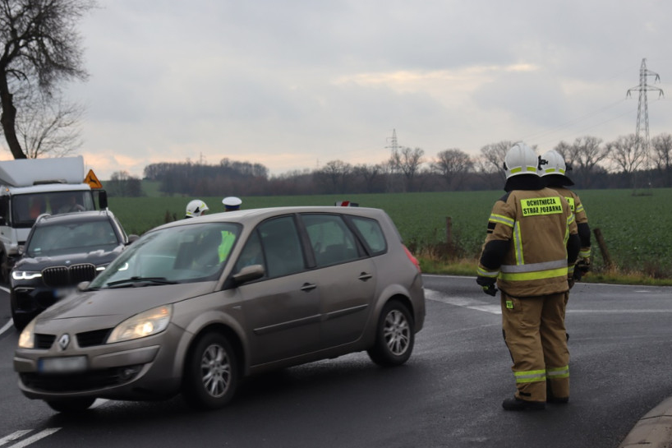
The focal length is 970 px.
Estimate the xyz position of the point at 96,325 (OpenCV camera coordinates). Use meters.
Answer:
(-1.81, 0.77, 7.28)

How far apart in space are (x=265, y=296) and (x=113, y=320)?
1.37 meters

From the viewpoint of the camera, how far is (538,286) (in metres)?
7.22

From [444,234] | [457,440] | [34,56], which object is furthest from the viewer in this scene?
[34,56]

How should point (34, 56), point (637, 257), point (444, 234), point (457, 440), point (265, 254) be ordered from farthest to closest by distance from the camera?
point (34, 56), point (444, 234), point (637, 257), point (265, 254), point (457, 440)

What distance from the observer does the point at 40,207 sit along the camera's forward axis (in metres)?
22.1

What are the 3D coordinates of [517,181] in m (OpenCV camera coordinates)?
(1.37, -0.32, 7.29)

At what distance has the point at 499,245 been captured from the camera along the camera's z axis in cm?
719

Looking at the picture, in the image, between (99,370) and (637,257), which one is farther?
(637,257)

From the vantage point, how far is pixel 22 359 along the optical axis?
757cm

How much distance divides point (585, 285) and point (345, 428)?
12975mm

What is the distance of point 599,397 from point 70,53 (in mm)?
41075

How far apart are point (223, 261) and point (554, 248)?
8.90 feet

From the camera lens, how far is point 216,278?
793cm

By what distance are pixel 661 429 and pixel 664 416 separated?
0.41m

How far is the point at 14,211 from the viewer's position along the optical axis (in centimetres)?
2196

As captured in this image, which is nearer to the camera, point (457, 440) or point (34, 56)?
point (457, 440)

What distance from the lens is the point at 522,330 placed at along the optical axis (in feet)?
23.9

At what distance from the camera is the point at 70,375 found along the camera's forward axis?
7.26 metres

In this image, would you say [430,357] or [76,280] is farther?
[76,280]

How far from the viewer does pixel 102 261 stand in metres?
15.3

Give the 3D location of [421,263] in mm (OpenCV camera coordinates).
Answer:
(2203, 1023, 25086)

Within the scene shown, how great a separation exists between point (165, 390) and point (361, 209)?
10.7 ft
